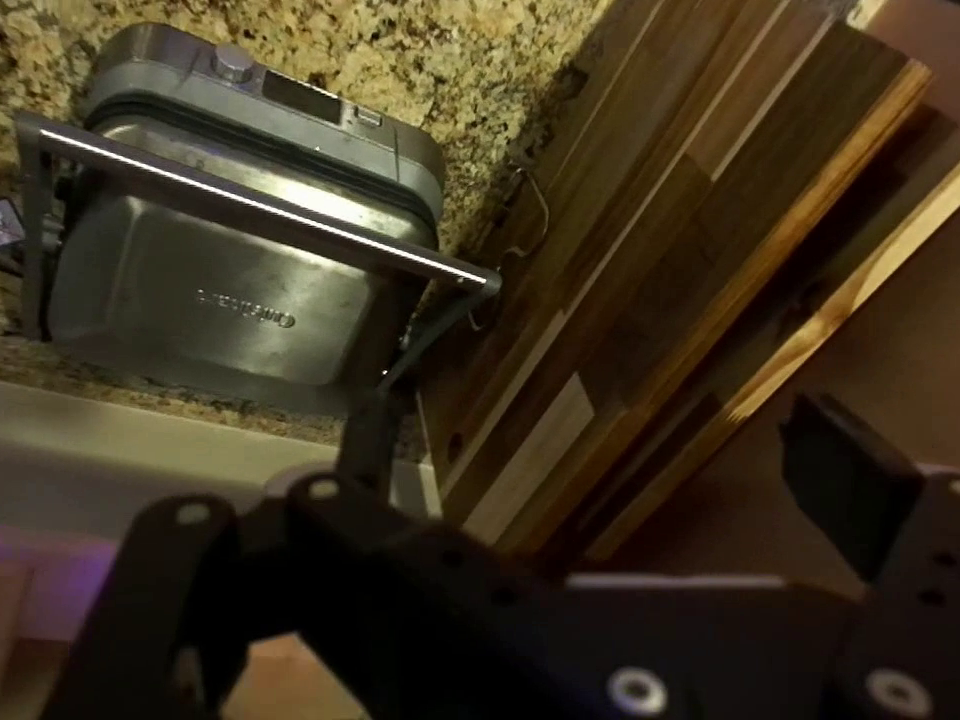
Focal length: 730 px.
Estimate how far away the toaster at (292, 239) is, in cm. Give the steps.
Physical size ≈ 32.7 cm
Endpoints: (21, 164), (491, 294)
Size in the image = sqrt((491 - 21)^2 + (294 - 164)^2) = 488 px
Depth = focal length * physical size / size in the image = 730 * 32.7 / 488 = 48.9 cm
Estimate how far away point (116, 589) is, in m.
0.092
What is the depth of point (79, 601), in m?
0.246
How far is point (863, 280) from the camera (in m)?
0.462
